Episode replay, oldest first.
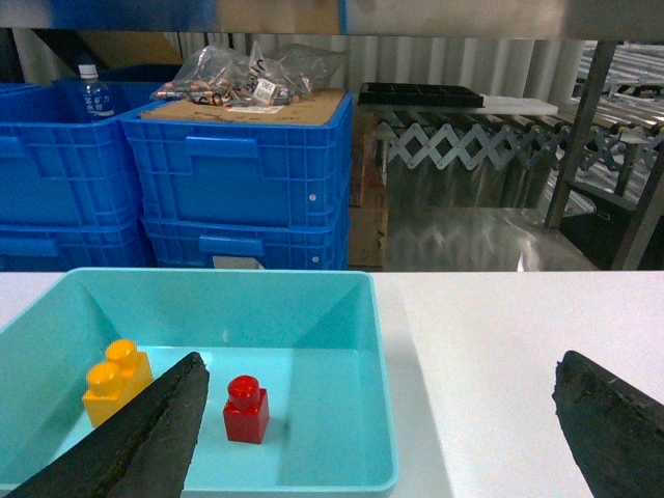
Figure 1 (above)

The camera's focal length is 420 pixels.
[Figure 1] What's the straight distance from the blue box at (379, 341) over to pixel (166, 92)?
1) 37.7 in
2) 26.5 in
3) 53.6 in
2
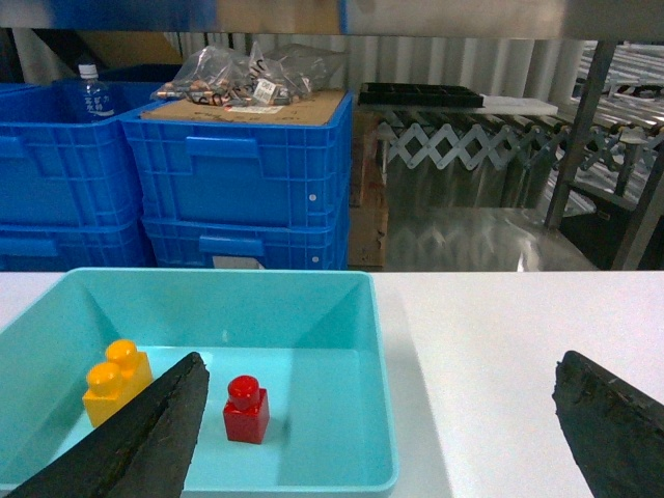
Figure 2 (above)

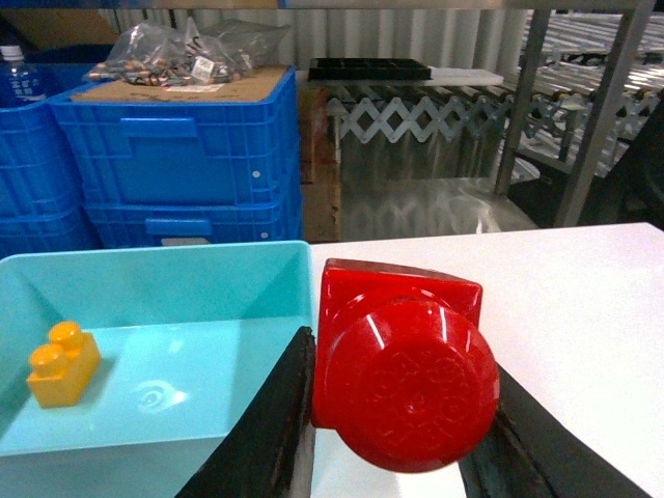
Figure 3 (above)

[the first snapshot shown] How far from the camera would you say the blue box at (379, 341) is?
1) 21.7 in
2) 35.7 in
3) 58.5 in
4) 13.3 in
4
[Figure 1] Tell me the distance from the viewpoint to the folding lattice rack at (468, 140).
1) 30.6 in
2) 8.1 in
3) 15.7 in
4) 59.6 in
4
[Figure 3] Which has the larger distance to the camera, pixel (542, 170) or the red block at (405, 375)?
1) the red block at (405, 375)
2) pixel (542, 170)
2
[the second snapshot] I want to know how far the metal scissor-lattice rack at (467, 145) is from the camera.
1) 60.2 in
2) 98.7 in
1
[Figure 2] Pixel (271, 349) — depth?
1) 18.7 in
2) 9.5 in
1
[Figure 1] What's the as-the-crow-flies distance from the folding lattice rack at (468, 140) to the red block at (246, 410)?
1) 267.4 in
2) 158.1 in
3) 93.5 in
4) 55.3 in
4
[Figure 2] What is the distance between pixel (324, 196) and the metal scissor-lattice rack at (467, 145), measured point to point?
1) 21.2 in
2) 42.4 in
2
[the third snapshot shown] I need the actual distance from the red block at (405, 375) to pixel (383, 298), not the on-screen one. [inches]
0.7 in
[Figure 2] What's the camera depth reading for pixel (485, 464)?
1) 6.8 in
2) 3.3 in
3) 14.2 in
3
